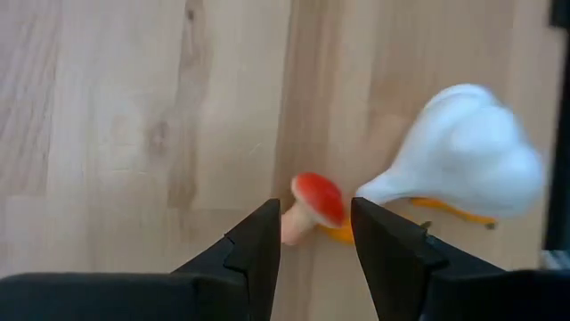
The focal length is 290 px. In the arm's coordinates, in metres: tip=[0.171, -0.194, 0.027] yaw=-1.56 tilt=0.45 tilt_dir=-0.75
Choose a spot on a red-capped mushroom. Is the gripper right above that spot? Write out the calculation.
Red-capped mushroom: pixel (313, 203)
Where the gripper would land: (300, 207)
Error right in the image ≈ 0.004 m
Error up in the image ≈ 0.002 m
Image right, in the arm's axes = (cos(yaw), sin(yaw)) = (cos(-1.56), sin(-1.56)) = (0.011, -1.000)
Image up, in the arm's axes = (-sin(yaw), cos(yaw)) = (1.000, 0.011)
Move = error right × image right + error up × image up = 0.004 × (0.011, -1.000) + 0.002 × (1.000, 0.011) = (0.002, -0.004) m
Goal = tip + move = (0.171, -0.194) + (0.002, -0.004) = (0.173, -0.198) m
Length of the move = √(0.002² + (-0.004)²) = 0.004 m
Lined up (within 0.02 m)? 0.004 < 0.02, so yes
